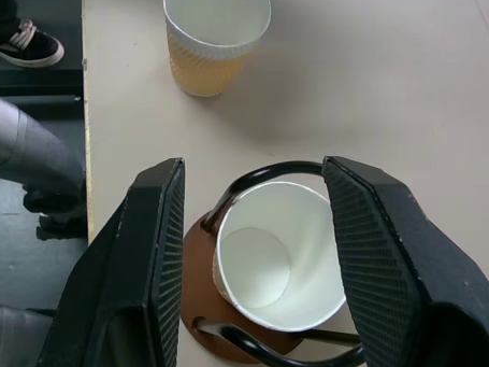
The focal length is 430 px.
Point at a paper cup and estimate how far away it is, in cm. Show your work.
Location: (216, 5)
Endpoints: (167, 33), (269, 21)
Span in pixels = √((269 − 167)² + (33 − 21)²) = 103 px
Actual span ≈ 6.9 cm
Depth = focal length × actual span / span in pixels = 430 × 6.9 / 103 = 28.8 cm
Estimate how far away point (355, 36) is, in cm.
40.1
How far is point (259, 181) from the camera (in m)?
0.201
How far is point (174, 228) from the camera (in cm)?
7.8
